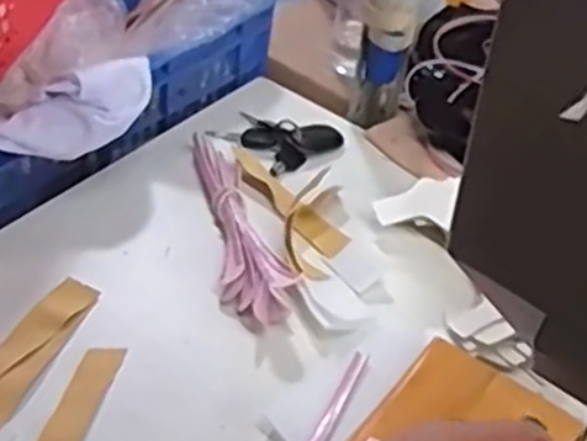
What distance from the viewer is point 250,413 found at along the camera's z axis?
56.8 centimetres

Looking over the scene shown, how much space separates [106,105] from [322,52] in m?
0.298

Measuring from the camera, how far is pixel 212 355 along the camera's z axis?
0.600 meters

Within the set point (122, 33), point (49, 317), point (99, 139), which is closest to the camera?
point (49, 317)

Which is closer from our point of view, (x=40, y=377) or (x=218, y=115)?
(x=40, y=377)

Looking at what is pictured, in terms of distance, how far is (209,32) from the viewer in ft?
2.425

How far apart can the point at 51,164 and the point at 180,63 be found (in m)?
0.143

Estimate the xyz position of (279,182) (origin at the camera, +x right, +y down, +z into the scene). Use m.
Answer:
(-0.012, -0.032, 0.736)

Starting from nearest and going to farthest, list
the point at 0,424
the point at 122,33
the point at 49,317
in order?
the point at 0,424 < the point at 49,317 < the point at 122,33

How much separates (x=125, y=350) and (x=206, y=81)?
334 millimetres

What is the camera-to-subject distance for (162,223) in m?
0.691

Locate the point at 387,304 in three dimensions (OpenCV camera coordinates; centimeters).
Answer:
(6.9, 6.2, 64.6)

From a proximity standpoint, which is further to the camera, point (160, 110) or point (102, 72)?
point (160, 110)

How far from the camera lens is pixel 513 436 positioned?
0.332 meters

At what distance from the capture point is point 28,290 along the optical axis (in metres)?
0.612

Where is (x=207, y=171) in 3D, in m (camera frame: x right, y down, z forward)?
(-0.070, -0.040, 0.714)

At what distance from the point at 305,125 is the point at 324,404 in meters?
0.293

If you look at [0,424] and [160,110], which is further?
[160,110]

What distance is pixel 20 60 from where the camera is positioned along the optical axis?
70.2 centimetres

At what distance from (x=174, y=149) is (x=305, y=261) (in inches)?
6.79

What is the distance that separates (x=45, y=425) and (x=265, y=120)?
360mm

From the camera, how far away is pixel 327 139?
2.552 ft

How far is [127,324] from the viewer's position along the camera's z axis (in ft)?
1.995
